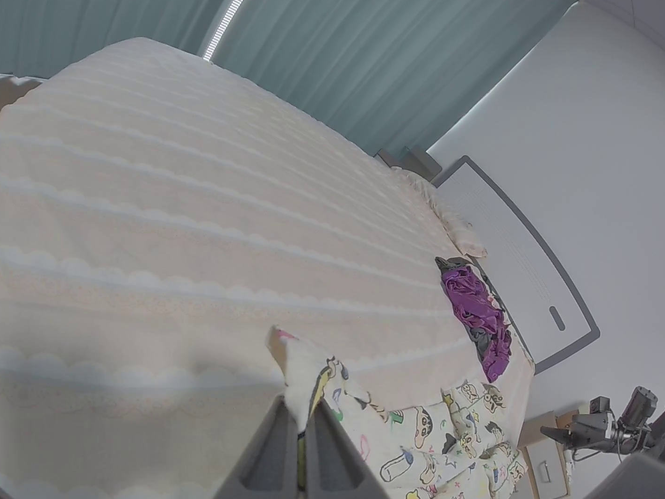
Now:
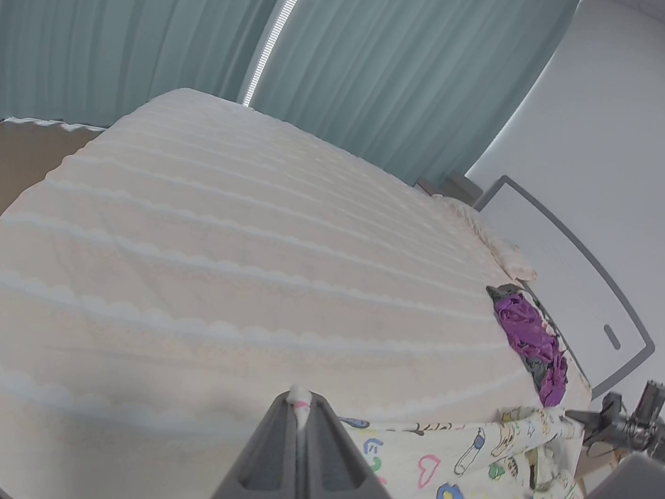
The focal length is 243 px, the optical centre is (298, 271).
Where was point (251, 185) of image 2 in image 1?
[194, 136]
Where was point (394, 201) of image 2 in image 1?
[350, 166]
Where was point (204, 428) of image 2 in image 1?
[117, 382]
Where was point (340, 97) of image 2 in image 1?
[307, 58]
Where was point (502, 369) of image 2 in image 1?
[445, 336]
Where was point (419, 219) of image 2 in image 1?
[374, 187]
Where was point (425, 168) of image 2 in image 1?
[387, 139]
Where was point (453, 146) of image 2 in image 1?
[418, 121]
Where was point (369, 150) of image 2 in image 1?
[332, 116]
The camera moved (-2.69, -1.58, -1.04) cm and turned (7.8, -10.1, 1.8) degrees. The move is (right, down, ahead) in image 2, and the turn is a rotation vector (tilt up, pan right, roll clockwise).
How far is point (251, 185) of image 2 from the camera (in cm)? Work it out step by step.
In image 1: (194, 136)
Lens distortion: too large to triangulate
Depth by eye ≈ 41.0 cm
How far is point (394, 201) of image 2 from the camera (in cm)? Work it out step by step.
In image 1: (350, 166)
Lens distortion: small
With the camera's turn undone = (350, 166) rotated by (-7.8, 10.1, -1.8) degrees = (390, 197)
Shift in x = 390 - 394 = -4 px, too small to triangulate
Depth by eye ≈ 81.8 cm
